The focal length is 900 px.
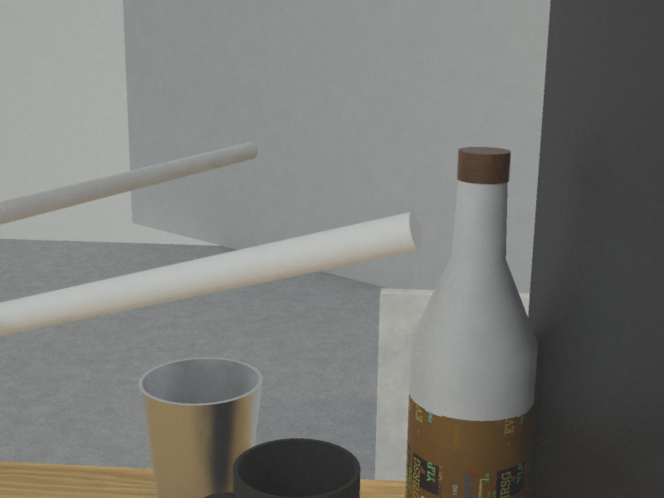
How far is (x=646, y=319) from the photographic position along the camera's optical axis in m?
0.399

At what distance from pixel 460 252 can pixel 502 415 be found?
0.097m

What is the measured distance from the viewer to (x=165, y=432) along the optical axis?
2.086ft

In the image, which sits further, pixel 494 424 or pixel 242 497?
pixel 242 497

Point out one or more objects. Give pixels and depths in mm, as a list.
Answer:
- bottle (473, 354): 513 mm

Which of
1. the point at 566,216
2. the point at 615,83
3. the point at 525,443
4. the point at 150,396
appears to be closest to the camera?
the point at 615,83

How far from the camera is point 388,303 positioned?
229.6 cm

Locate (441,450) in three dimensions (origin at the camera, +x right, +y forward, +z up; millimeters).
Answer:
(65, 532, -118)

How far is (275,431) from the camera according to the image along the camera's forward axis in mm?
2904

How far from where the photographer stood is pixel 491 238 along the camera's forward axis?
518 millimetres

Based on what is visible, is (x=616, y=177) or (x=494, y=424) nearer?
(x=616, y=177)

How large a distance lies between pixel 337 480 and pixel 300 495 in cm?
3.3

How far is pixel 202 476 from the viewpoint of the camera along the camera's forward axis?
2.110ft

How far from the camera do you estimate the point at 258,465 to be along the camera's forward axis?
2.033 feet

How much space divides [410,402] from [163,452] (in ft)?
0.648

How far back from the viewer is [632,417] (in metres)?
0.415

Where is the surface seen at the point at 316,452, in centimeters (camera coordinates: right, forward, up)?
(-1.1, 62.7, -14.1)

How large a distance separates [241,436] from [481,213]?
0.832 ft
